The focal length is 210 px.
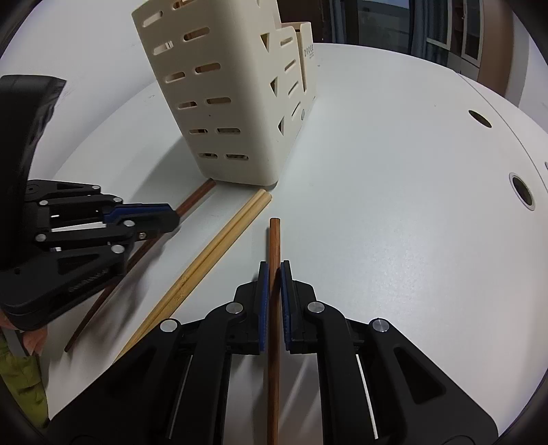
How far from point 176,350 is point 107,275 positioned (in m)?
0.05

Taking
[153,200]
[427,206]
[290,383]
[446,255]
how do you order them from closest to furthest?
1. [290,383]
2. [446,255]
3. [427,206]
4. [153,200]

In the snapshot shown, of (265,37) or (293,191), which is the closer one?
(265,37)

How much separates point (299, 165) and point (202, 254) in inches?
4.30

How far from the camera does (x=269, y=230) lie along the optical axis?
14.6 centimetres

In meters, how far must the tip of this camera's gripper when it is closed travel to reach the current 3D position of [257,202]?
0.05

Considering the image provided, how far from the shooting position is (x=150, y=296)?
0.412 feet

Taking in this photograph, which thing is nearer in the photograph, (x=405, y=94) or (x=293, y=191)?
(x=293, y=191)

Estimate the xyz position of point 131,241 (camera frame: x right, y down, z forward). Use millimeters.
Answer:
(-74, 13, 92)

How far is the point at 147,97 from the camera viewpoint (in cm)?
45.9

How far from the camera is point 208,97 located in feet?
0.36

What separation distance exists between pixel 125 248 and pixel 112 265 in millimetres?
13

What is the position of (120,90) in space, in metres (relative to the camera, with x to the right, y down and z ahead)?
(-0.582, -0.488, 0.536)

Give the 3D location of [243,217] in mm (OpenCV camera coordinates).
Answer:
(-20, 0, 146)

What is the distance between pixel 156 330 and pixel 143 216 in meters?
0.08

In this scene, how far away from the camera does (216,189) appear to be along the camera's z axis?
0.575 feet

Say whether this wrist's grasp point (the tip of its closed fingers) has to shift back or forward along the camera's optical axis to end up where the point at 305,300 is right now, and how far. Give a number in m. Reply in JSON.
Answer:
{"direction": "back", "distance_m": 0.041}

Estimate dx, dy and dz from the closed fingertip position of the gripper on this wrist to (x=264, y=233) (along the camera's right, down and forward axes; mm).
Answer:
(-7, -26, 16)

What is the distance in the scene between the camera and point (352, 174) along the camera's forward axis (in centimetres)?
16.6

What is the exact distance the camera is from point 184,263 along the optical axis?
13.8cm

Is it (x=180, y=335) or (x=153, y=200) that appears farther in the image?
(x=153, y=200)

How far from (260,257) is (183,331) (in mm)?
75

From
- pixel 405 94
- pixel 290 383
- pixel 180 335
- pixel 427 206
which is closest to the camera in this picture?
pixel 180 335

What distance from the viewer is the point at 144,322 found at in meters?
0.11

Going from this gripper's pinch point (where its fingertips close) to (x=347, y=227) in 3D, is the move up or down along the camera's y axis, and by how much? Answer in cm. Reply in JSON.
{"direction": "up", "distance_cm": 2.9}

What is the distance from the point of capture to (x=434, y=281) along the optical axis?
0.11 meters

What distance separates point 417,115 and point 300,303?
0.28m
